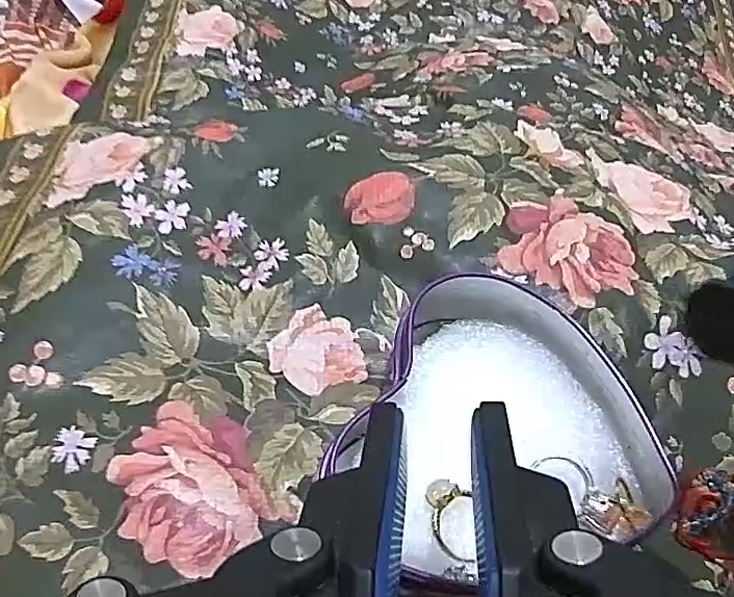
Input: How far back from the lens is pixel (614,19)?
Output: 0.621 m
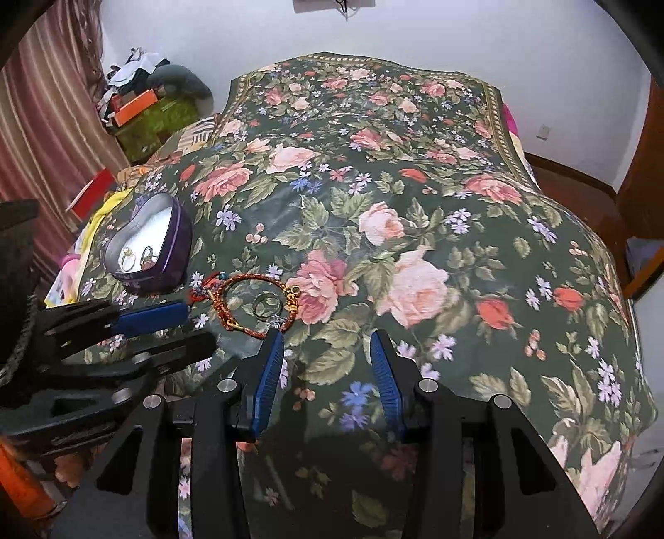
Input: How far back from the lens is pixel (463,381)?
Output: 0.088 m
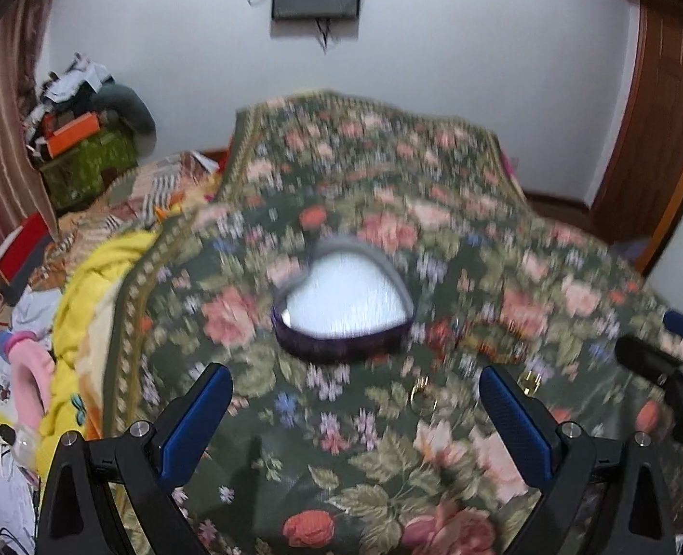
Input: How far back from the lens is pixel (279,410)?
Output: 0.173 m
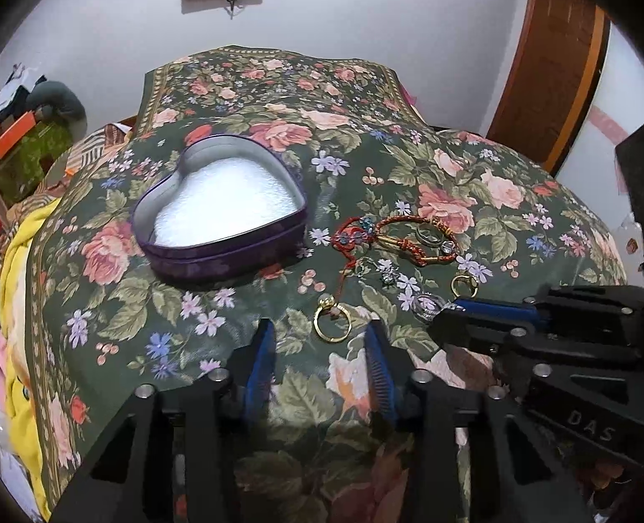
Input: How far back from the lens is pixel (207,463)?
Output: 0.041 m
